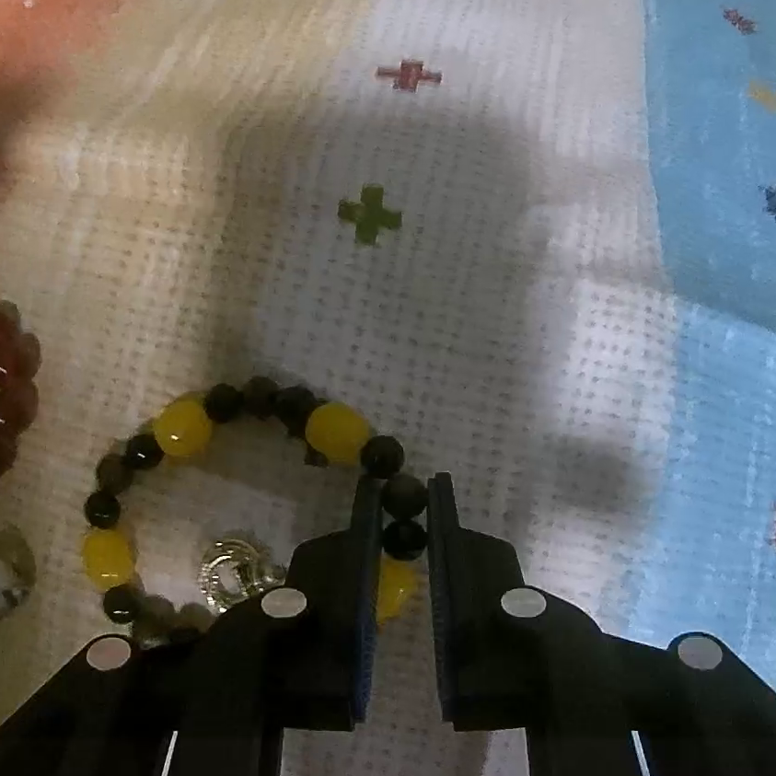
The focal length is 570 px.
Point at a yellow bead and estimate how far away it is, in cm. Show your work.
Position in the image: (340, 434)
Opposite edges: (308, 418), (363, 445)
Size in the image = √((363 − 308)² + (445 − 418)²) = 61 px
Actual size ≈ 1.4 cm
Depth = focal length × actual size ÷ size in the image = 570 × 1.4 ÷ 61 = 13.1 cm
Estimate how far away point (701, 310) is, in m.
0.147
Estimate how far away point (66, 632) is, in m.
0.110
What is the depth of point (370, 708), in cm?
11.5
